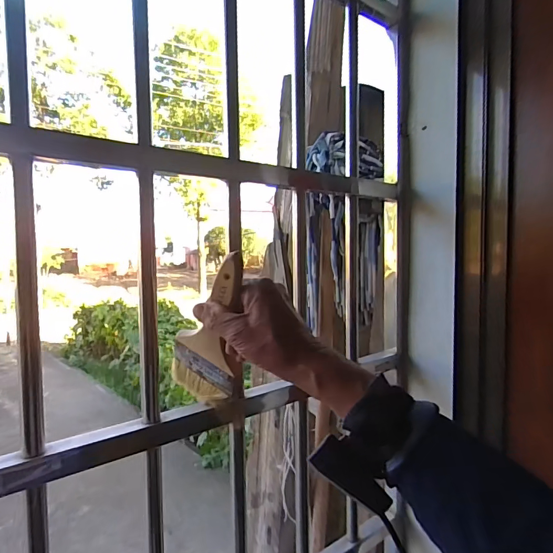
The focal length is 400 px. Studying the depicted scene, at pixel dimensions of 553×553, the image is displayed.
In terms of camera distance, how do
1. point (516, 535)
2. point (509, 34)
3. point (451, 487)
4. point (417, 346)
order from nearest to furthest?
point (516, 535), point (451, 487), point (509, 34), point (417, 346)

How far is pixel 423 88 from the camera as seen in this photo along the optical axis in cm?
63.9

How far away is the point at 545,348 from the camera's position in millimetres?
500

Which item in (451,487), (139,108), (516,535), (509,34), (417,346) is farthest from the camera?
(417,346)

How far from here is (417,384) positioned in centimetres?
67.1

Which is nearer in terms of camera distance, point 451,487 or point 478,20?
point 451,487

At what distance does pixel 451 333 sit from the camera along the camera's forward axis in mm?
609

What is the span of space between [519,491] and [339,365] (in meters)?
0.15

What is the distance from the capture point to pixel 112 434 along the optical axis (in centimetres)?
39.5

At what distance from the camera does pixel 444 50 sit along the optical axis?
0.59 m

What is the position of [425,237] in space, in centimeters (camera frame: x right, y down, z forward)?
(24.0, -6.4, 65.4)

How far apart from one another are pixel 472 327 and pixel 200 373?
0.39m

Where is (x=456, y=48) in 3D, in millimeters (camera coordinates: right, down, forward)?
(257, -326, 575)

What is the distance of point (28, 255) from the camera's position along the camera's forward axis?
341 mm

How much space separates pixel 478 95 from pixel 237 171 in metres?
0.36

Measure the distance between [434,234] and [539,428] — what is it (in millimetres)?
296

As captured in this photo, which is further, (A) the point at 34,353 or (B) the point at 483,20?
(B) the point at 483,20

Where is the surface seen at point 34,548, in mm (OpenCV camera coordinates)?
(-212, 238, 349)

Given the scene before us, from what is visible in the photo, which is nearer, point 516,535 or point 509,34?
point 516,535

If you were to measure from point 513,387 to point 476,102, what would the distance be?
0.39 m

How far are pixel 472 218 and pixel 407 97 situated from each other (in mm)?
235

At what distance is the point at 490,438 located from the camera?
1.888 ft

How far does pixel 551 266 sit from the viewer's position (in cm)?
48.8
